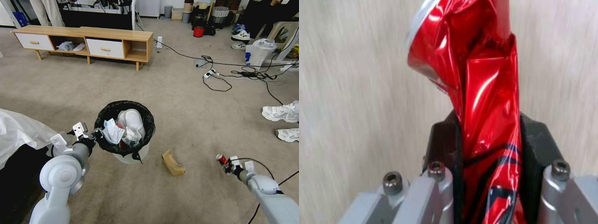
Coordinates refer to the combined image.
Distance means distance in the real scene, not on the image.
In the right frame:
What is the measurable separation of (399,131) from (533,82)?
0.557 ft

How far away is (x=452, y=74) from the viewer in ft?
0.333

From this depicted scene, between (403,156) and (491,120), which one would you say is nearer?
(491,120)

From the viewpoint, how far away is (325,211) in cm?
22.0

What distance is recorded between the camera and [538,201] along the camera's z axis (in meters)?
0.089

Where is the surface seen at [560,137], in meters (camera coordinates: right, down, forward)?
(0.133, 0.023, 0.251)

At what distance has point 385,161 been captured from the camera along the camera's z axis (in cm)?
23.7

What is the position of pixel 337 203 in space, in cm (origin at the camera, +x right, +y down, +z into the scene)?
(-10.9, 6.8, 22.2)

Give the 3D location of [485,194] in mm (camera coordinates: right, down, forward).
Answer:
(17, 28, 97)

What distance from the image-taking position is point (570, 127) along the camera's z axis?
25.6 centimetres

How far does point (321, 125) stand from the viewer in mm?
249

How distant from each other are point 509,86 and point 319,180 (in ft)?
0.695

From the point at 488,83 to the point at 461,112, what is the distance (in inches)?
0.62

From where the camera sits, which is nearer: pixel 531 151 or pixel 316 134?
pixel 531 151

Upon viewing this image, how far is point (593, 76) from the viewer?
27.7 cm

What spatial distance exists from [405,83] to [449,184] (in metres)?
0.198

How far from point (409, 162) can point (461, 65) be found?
0.153 meters

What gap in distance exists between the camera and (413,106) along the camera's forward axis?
0.849ft

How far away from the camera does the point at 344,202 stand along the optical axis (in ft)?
0.731

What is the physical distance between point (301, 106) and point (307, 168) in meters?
0.056

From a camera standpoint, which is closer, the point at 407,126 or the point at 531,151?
the point at 531,151
